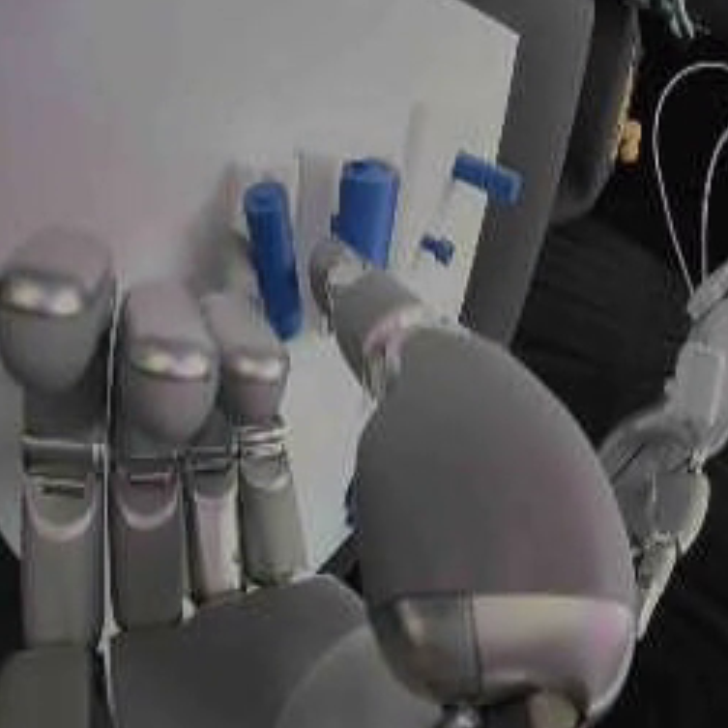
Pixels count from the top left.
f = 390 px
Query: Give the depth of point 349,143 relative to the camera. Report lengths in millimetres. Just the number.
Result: 159
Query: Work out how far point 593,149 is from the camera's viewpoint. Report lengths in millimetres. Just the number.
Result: 1180
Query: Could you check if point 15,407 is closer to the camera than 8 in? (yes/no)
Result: Yes
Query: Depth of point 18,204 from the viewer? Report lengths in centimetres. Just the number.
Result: 6.9
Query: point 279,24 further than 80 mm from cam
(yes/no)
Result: Yes
